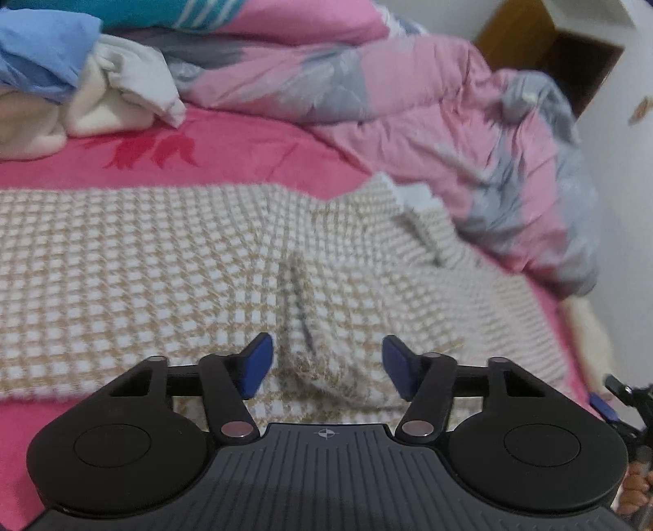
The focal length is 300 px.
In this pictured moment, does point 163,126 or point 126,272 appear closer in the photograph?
point 126,272

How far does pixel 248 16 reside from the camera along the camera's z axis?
314 millimetres

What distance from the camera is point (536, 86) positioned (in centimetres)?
49.1

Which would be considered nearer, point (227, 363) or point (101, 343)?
point (227, 363)

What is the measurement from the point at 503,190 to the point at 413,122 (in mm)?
203

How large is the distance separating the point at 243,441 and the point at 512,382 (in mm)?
79

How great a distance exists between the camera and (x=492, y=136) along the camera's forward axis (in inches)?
20.97

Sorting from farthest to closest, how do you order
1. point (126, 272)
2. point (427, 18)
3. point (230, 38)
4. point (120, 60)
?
point (427, 18) → point (230, 38) → point (120, 60) → point (126, 272)

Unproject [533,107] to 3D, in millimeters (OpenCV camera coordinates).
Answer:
(472, -373, 509)

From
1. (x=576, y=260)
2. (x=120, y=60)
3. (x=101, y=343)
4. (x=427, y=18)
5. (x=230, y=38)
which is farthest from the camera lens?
(x=427, y=18)

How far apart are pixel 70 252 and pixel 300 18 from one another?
1.507 ft

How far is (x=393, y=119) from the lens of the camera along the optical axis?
47.0cm

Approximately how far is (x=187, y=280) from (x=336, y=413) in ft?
0.400

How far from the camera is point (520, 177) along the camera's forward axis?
479mm

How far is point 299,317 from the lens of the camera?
0.644 ft

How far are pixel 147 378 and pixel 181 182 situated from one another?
223 mm

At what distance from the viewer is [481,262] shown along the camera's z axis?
410 mm

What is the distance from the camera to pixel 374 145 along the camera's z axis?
459mm

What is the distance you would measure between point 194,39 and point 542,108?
747mm

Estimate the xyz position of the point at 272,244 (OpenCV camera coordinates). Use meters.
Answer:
(-0.043, -0.020, 0.234)

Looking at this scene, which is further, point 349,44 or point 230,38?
point 349,44

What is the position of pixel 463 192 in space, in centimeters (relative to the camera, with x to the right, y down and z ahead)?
(22.2, -12.6, 45.6)

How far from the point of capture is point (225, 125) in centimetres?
34.7
